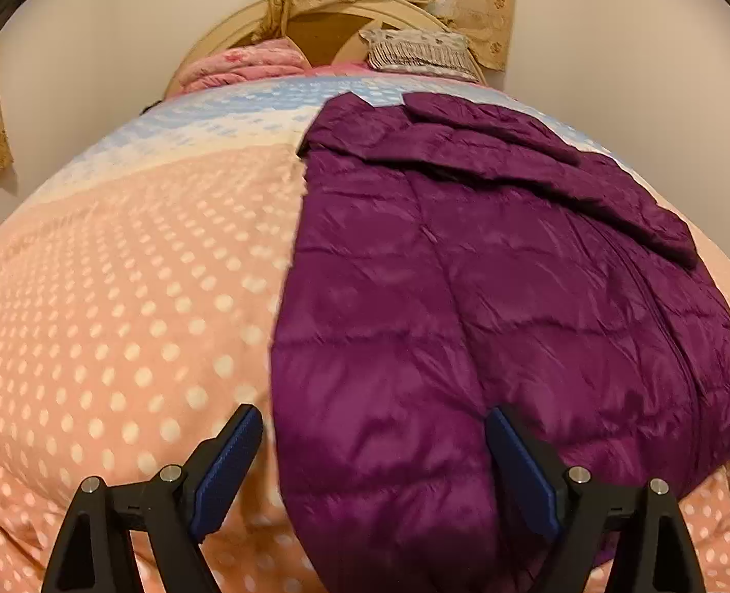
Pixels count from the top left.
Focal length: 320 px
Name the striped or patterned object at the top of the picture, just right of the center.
A pillow
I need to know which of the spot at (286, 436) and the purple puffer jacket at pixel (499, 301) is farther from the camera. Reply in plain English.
Measured from the camera, the farther of the spot at (286, 436) and the purple puffer jacket at pixel (499, 301) is the purple puffer jacket at pixel (499, 301).
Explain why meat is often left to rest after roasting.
Resting lets the juices settle back through the meat, so less runs out when it is carved.
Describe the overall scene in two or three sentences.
A bed with a peach, polka-dotted cover fills most of the view, with a quilted purple garment or sleeping bag laid out on it. A rounded headboard, a patterned pillow and folded pink bedding are at the far end. Two black gripper fingers with blue pads reach in from the bottom edge.
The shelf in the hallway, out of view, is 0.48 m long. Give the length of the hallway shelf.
0.48 m
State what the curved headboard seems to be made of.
Wood
